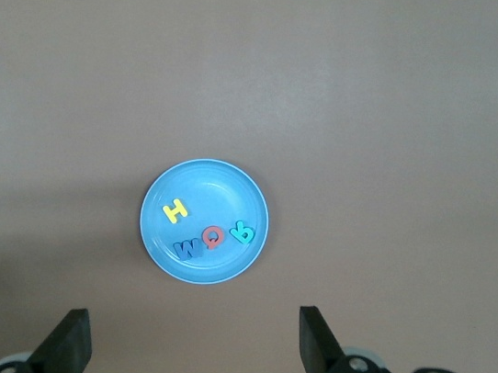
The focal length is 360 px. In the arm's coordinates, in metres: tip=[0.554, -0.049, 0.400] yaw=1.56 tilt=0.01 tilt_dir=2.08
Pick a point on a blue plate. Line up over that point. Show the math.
Blue plate: at (217, 186)
Going straight down, the gripper lands at: (207, 192)
Gap right in the picture ≈ 0.015 m
Gap up in the picture ≈ 0.010 m
Picture right, in the arm's axes = (cos(yaw), sin(yaw)) = (cos(1.56), sin(1.56)) = (0.011, 1.000)
Picture up, in the arm's axes = (-sin(yaw), cos(yaw)) = (-1.000, 0.011)
Move = gap right × picture right + gap up × picture up = 0.015 × (0.011, 1.000) + 0.010 × (-1.000, 0.011) = (-0.010, 0.015) m
New position = tip + move = (0.554, -0.049) + (-0.010, 0.015) = (0.544, -0.034) m
Distance to move = √((-0.010)² + 0.015²) = 0.018 m
Lined up before the move (within 0.02 m)? 0.018 < 0.02, so yes
